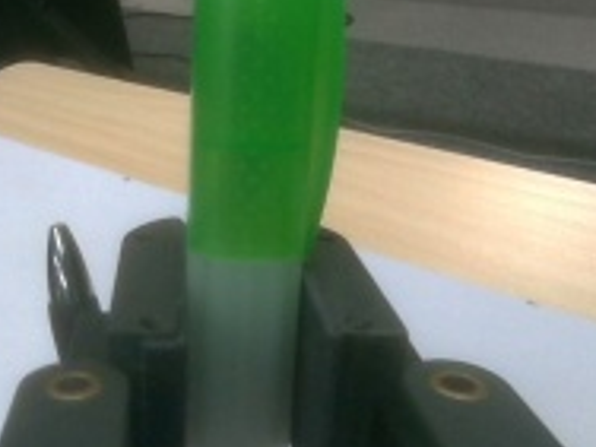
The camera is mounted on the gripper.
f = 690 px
need distance the surface at (426, 213) to the surface at (359, 432)
Report lengths in centimeters. 27.9
Check whether the distance from the camera to the surface at (508, 74) is below 70 cm. Yes or no? no
The surface at (369, 109) — depth in centimeters? 154.3
For this image, is the surface at (426, 213) less than 10 cm away from the camera? Yes or no? no
Hey, which is nearer the camera, the surface at (213, 429) or the surface at (26, 118)? surface at (213, 429)
